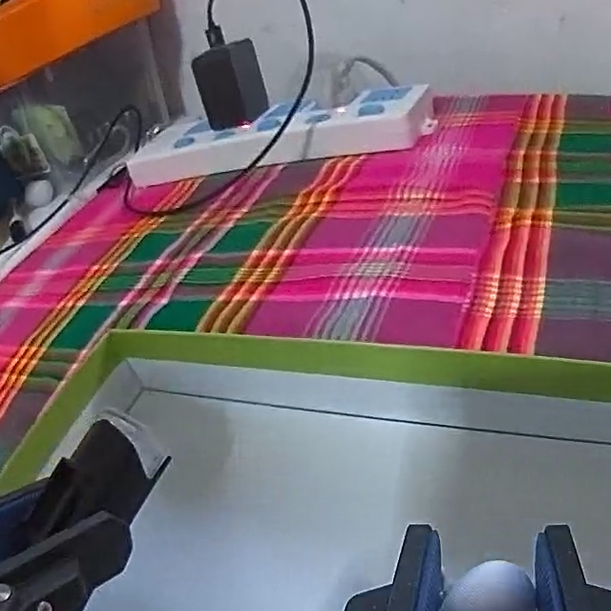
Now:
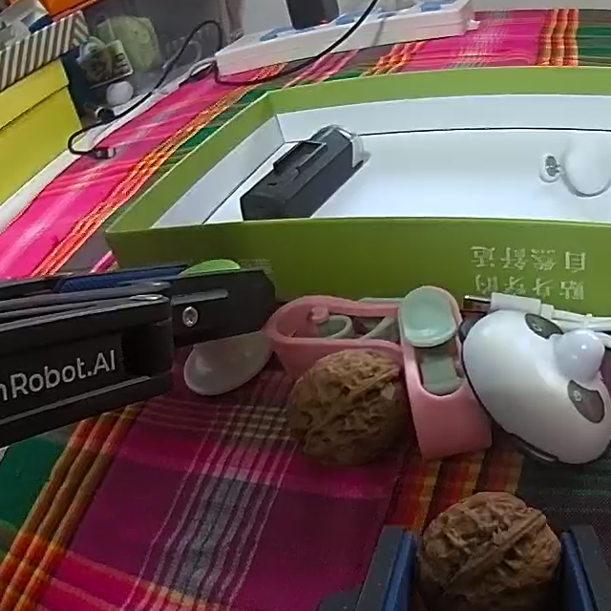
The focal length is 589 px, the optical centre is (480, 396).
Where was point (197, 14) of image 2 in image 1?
[122, 94]
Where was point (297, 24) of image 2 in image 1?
[215, 125]
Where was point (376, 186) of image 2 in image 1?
[230, 547]
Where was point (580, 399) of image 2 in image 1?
out of view
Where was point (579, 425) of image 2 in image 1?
out of view
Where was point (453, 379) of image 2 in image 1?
out of view
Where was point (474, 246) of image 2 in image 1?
out of view
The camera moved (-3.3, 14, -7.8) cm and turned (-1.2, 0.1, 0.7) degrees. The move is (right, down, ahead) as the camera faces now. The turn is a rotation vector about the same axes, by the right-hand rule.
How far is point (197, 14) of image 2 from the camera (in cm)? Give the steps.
In image 1: (122, 94)
Lens distortion: too large to triangulate
Depth by eye ≈ 53.9 cm
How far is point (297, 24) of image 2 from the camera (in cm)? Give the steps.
In image 1: (215, 125)
Lens distortion: too large to triangulate
Depth by eye ≈ 46.3 cm
